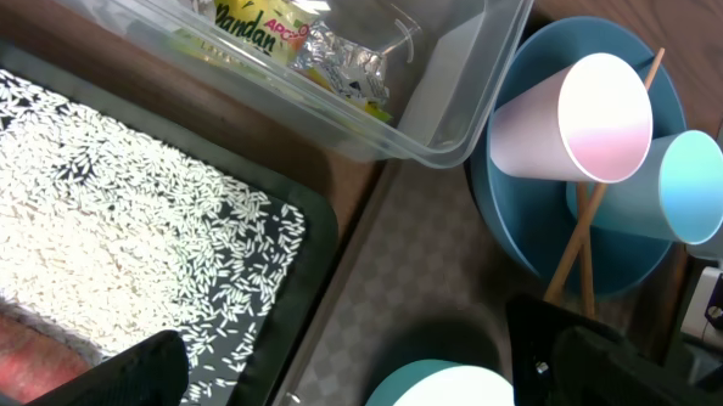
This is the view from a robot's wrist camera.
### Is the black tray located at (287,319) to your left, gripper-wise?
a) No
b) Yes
b) Yes

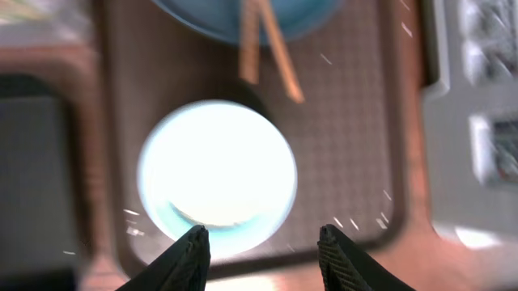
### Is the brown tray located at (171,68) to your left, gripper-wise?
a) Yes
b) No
a) Yes

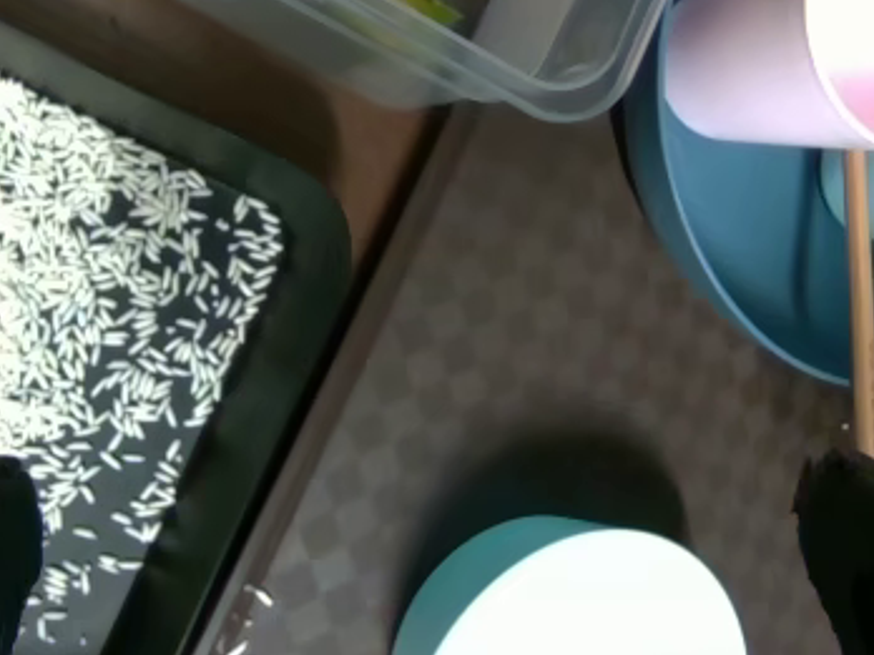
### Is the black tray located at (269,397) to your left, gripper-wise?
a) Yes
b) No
a) Yes

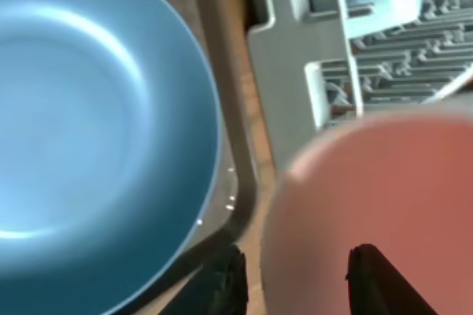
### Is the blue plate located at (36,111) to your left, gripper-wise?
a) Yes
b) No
a) Yes

